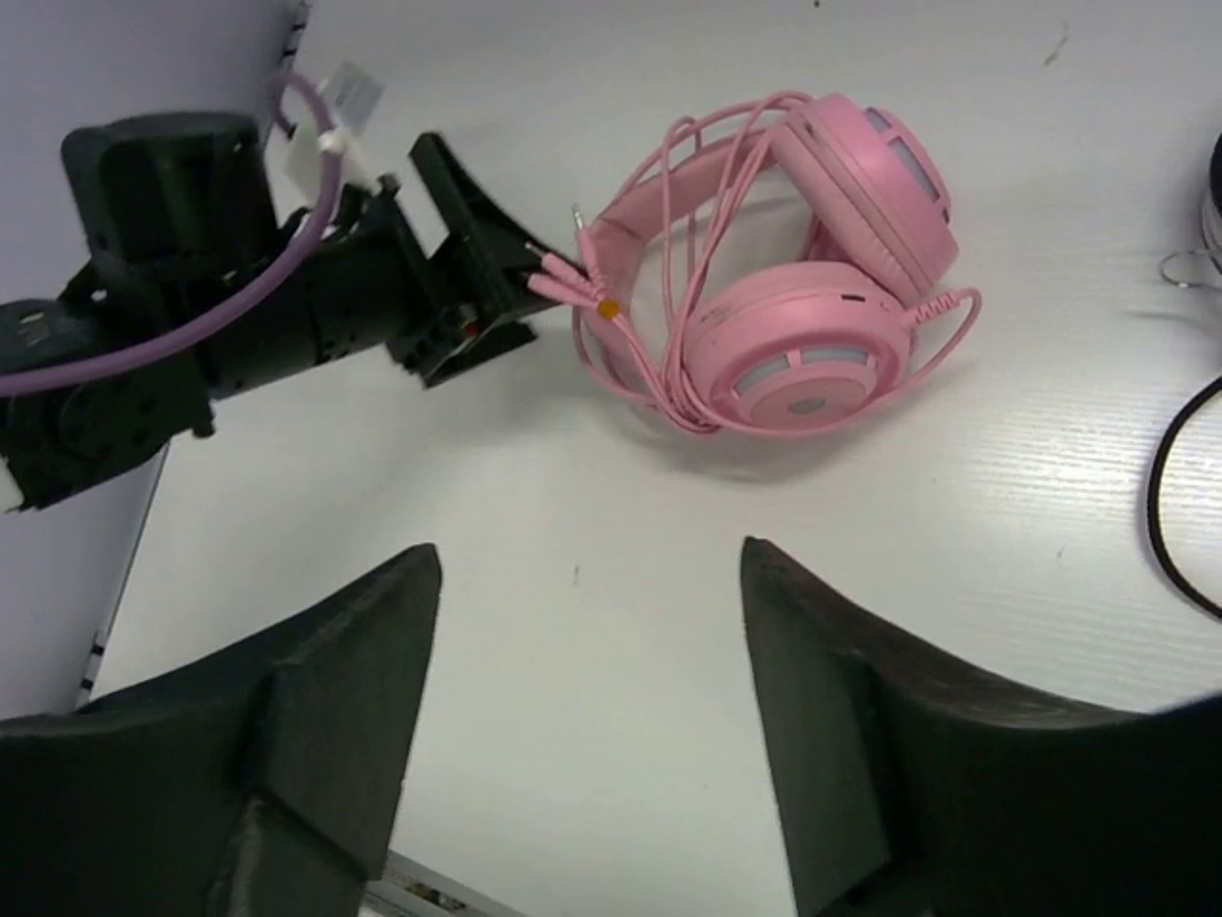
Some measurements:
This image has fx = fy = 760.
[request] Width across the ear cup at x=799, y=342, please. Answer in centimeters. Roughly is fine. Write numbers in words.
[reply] nine centimetres
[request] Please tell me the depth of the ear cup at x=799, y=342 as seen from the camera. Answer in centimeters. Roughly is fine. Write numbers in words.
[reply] thirty-two centimetres
